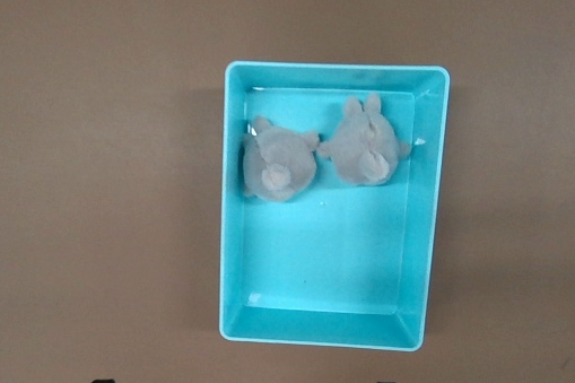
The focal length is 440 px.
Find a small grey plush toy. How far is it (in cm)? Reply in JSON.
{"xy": [278, 160], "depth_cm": 51.2}
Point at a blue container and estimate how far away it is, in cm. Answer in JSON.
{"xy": [327, 266], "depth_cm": 61.0}
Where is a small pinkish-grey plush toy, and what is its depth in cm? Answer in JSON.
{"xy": [364, 149], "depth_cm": 50.2}
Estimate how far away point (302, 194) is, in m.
0.597
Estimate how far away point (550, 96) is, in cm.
55.6
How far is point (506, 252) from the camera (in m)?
0.591
